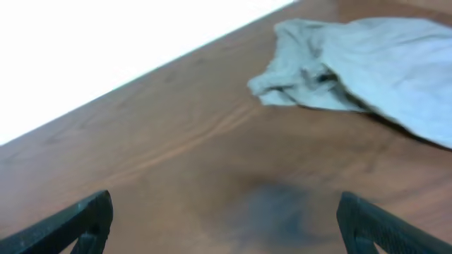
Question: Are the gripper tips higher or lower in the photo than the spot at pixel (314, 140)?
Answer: lower

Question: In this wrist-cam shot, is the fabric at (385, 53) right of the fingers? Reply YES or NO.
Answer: YES

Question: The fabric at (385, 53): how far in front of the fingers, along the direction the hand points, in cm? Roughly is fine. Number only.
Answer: 32

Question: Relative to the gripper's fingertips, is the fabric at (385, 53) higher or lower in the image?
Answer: higher

